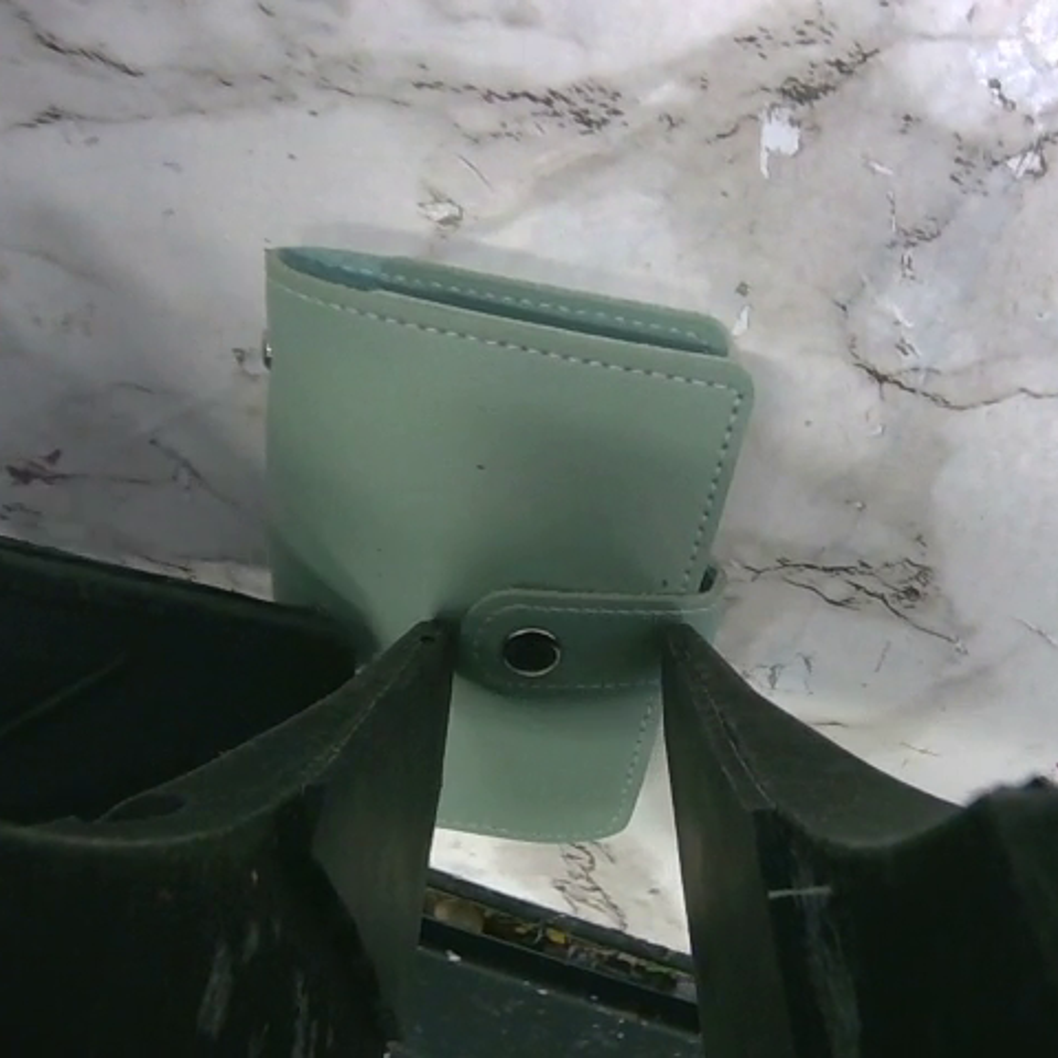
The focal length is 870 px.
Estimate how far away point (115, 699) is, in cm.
12.3
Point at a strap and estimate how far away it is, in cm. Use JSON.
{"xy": [596, 607], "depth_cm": 14.3}
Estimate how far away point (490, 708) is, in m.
0.15
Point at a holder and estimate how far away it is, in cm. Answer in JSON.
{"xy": [497, 488], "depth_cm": 13.5}
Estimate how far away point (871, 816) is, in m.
0.07
